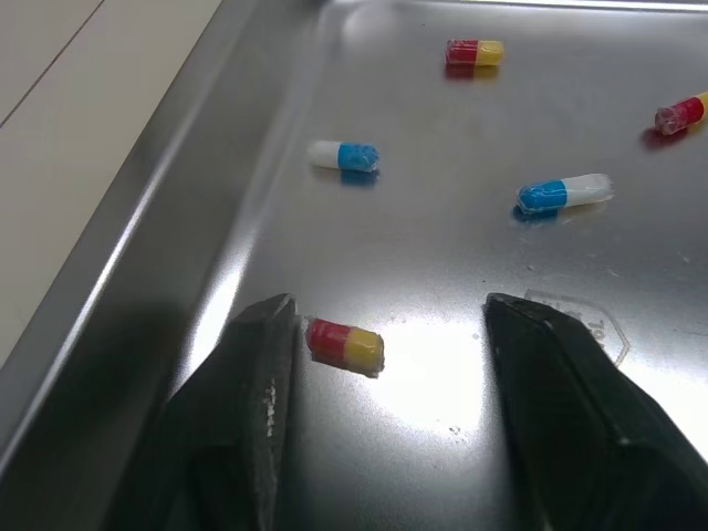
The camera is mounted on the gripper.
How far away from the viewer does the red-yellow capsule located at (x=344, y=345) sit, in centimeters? 10.1 cm.
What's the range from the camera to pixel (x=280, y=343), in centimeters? 9.8 cm.
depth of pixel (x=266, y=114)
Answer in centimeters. 14.6 cm.
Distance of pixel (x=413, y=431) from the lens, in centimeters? 9.5 cm.
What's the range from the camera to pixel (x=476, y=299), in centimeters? 11.0 cm.
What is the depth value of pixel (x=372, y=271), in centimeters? 11.7 cm.
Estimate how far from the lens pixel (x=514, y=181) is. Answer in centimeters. 12.7 cm.
